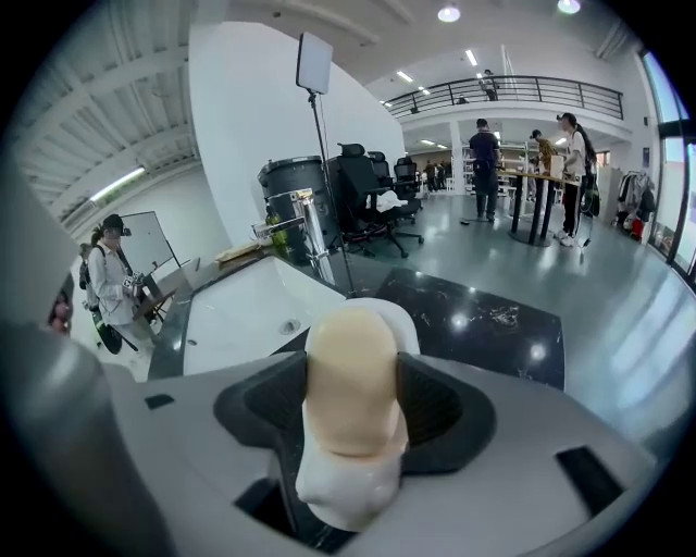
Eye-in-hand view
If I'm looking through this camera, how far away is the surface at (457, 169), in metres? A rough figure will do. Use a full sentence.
Judging by eye, the surface at (457, 169) is 4.1 meters from the camera.
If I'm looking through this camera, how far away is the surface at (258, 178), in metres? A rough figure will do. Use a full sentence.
Judging by eye, the surface at (258, 178) is 1.2 meters from the camera.
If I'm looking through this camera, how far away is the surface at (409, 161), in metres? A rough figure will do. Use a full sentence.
Judging by eye, the surface at (409, 161) is 3.2 meters from the camera.
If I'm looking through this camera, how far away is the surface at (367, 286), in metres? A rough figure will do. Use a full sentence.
Judging by eye, the surface at (367, 286) is 0.3 meters from the camera.
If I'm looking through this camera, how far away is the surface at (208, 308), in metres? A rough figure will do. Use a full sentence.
Judging by eye, the surface at (208, 308) is 0.4 meters from the camera.
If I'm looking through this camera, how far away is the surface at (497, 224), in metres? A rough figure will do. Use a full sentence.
Judging by eye, the surface at (497, 224) is 2.0 meters from the camera.
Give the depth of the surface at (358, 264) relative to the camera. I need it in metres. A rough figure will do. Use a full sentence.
The depth of the surface at (358, 264) is 0.4 meters.
